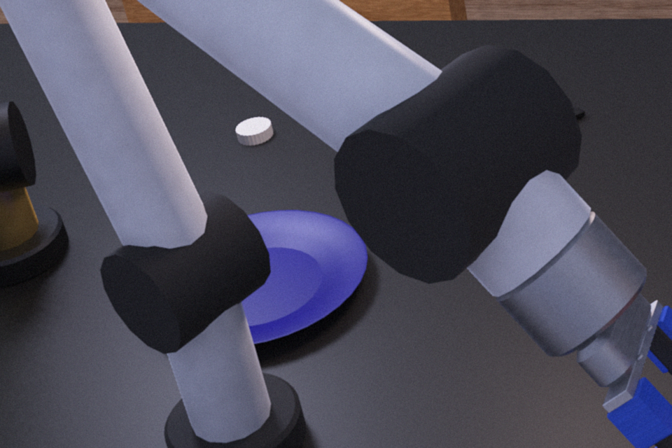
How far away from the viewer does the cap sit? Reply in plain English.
Its depth is about 1.65 m.
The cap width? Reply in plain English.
Roughly 0.05 m.
